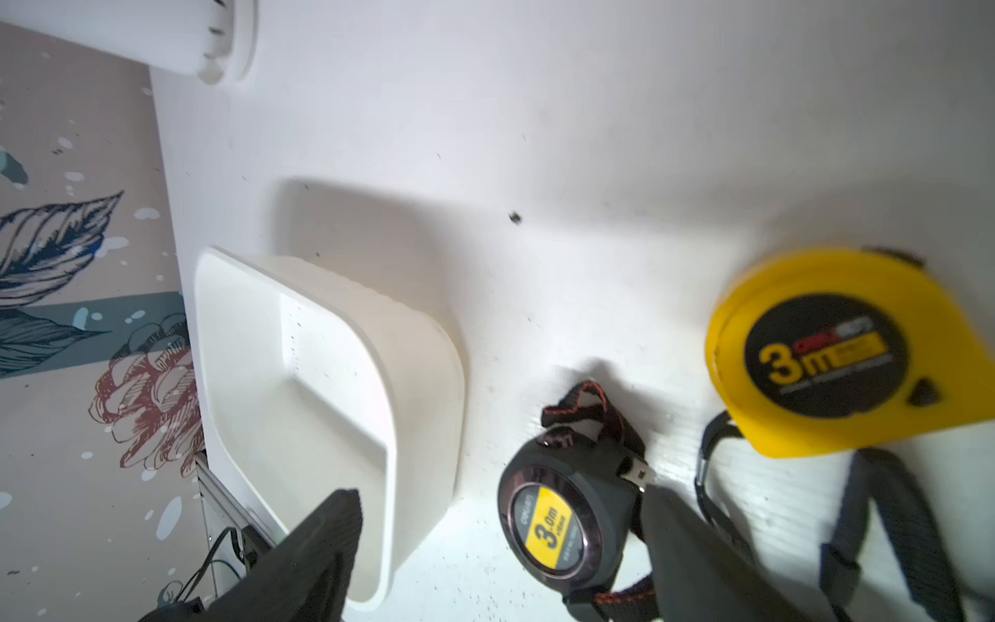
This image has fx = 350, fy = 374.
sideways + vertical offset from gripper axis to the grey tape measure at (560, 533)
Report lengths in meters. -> Aligning the claw with the grey tape measure at (560, 533) in the tool frame takes 0.025 meters to the right and 0.054 meters down.
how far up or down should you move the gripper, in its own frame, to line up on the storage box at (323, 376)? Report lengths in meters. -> The gripper's vertical error to the storage box at (323, 376), expressed in its own frame, is 0.095 meters down.
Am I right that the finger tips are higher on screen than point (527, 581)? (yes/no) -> Yes.
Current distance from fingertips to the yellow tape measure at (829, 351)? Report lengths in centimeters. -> 10.0 centimeters away.
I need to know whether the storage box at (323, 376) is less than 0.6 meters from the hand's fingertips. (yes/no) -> yes
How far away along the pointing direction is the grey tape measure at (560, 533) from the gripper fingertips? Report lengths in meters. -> 0.028 meters along the approach axis.
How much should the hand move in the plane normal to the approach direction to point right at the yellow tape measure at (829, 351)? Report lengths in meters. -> You'd move 0.092 meters to the right and 0.034 meters up.
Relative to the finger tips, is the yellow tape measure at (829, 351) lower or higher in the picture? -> The yellow tape measure at (829, 351) is higher in the picture.
